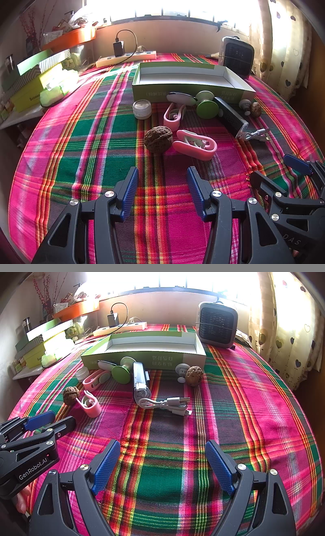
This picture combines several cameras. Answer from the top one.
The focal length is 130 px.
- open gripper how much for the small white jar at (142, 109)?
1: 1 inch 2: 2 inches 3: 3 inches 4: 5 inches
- 1
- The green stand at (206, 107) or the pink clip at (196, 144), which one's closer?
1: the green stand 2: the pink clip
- 2
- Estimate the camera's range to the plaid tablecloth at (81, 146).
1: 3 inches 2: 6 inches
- 2
